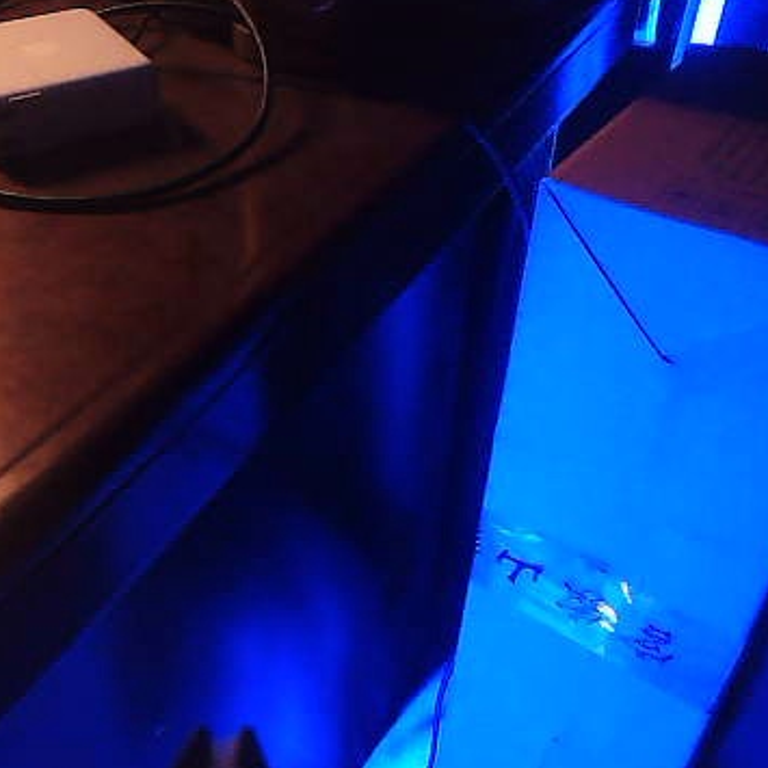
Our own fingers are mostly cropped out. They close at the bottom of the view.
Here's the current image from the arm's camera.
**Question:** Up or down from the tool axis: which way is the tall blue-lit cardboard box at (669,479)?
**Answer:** down

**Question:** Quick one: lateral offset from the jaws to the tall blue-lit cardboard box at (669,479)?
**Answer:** 13.7 cm to the right

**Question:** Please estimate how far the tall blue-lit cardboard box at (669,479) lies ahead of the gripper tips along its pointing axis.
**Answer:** ~23.3 cm

